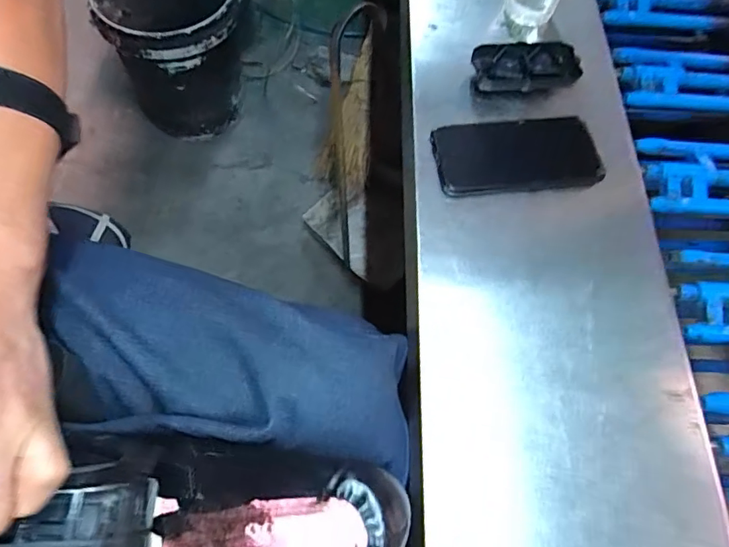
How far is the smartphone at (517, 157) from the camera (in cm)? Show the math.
Edge pixels: (434, 164), (597, 151)
Actual size parallel to the image plane ≈ 16.4 cm
Apparent size = √((597 − 434)² + (164 − 151)²) = 164 px
Focal length ≈ 490 px
Depth = focal length × actual size / apparent size = 490 × 16.4 / 164 = 49.0 cm
